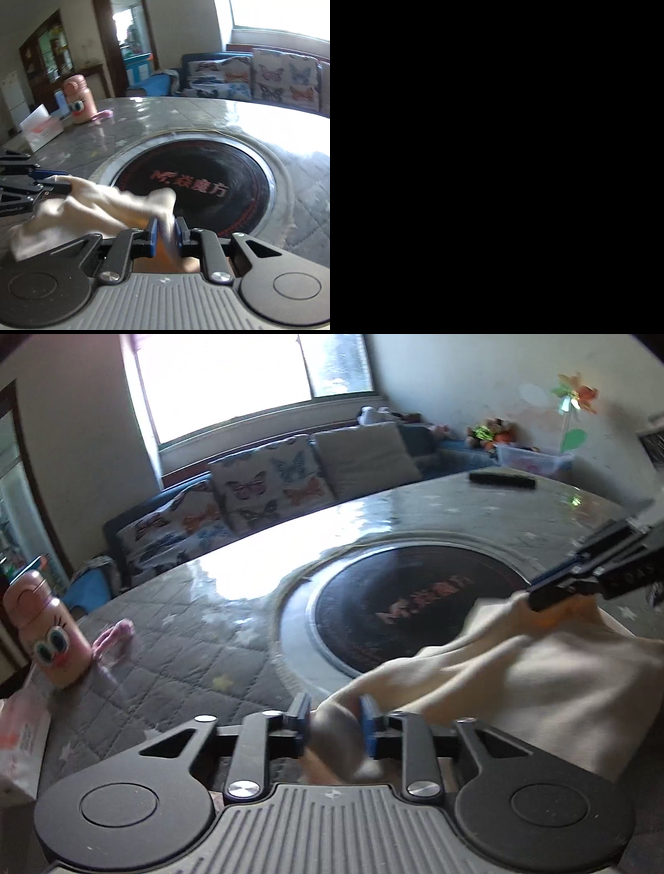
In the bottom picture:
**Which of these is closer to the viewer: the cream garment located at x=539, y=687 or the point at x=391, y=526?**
cream garment located at x=539, y=687

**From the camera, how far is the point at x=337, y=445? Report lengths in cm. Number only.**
161.9

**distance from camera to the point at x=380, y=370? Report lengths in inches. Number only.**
82.3

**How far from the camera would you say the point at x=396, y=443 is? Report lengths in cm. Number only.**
171.2

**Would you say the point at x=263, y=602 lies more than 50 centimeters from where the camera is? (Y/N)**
N

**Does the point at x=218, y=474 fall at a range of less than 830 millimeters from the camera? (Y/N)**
N

